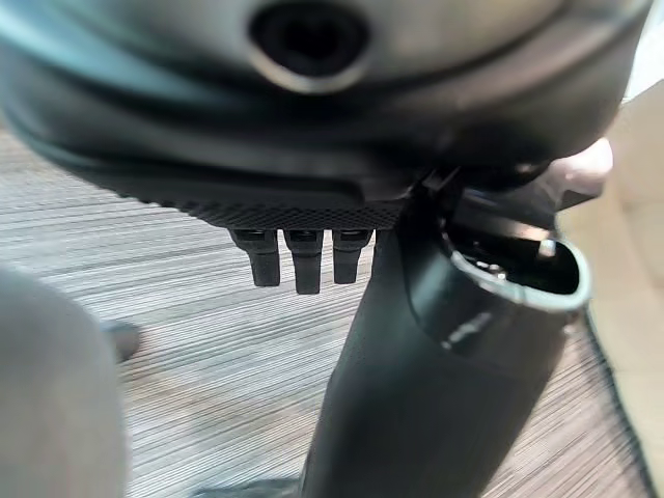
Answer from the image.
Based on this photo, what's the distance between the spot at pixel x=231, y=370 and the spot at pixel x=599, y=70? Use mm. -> 600 mm
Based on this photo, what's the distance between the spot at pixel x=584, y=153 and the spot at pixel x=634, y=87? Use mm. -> 931 mm
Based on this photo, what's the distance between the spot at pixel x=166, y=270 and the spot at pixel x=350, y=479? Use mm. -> 550 mm
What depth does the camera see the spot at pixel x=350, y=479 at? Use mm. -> 91 mm
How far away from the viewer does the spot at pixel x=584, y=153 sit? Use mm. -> 72 mm
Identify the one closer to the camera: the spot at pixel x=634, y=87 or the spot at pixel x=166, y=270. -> the spot at pixel x=166, y=270
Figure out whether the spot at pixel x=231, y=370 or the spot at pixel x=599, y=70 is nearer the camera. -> the spot at pixel x=599, y=70
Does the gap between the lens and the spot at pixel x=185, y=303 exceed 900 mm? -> no
